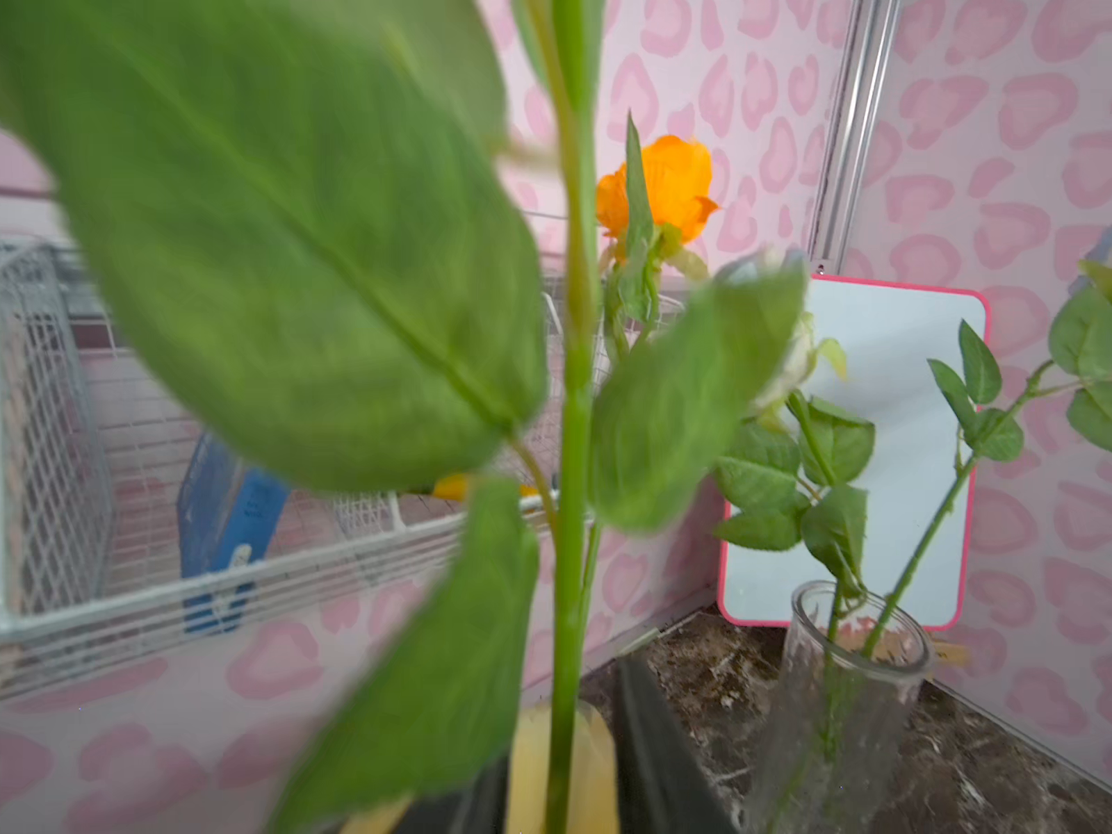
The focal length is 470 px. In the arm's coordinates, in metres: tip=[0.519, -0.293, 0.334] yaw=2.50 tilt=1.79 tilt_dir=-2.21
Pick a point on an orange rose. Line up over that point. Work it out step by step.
Orange rose: pixel (678, 163)
Spot straight below the gripper: (564, 680)
Offset right in the picture ~ 0.059 m
Offset up in the picture ~ 0.194 m
Picture right, in the arm's axes = (cos(yaw), sin(yaw)) = (cos(2.50), sin(2.50)) = (-0.801, 0.598)
Picture up, in the arm's axes = (-sin(yaw), cos(yaw)) = (-0.598, -0.801)
Move = offset right * picture right + offset up * picture up = 0.059 * (-0.801, 0.598) + 0.194 * (-0.598, -0.801) = (-0.163, -0.120) m
New position = tip + move = (0.519, -0.293) + (-0.163, -0.120) = (0.356, -0.413) m
Length of the move = sqrt((-0.163)**2 + (-0.120)**2) = 0.202 m
Lined up before the move (within 0.02 m)? 0.202 >= 0.02, so no
